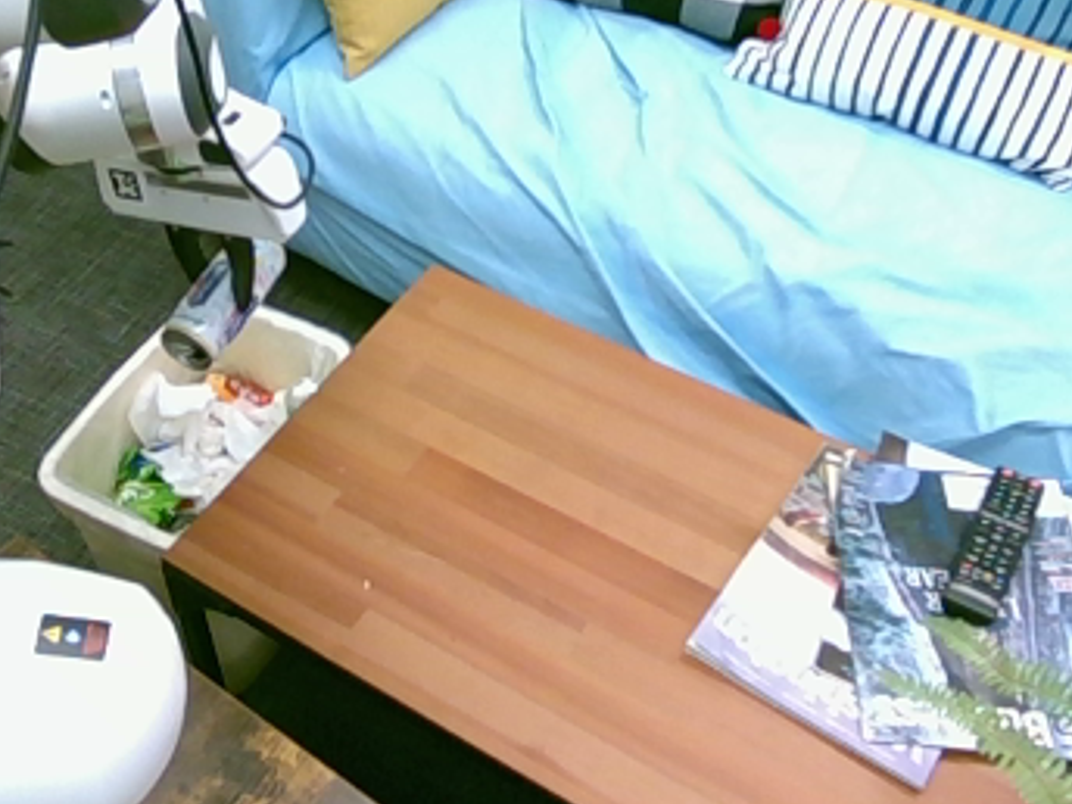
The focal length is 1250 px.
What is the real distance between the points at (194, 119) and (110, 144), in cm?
6.5
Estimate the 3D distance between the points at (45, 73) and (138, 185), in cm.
22.2
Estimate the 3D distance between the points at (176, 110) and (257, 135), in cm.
12.2
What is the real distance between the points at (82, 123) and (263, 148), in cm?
17.2
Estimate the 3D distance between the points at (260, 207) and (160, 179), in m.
0.104
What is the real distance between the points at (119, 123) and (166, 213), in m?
0.209
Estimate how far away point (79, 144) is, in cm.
90.7
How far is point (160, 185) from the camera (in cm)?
108.5
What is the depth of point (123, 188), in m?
1.110
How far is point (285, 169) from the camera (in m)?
1.043
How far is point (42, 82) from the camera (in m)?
0.881
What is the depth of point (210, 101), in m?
0.910
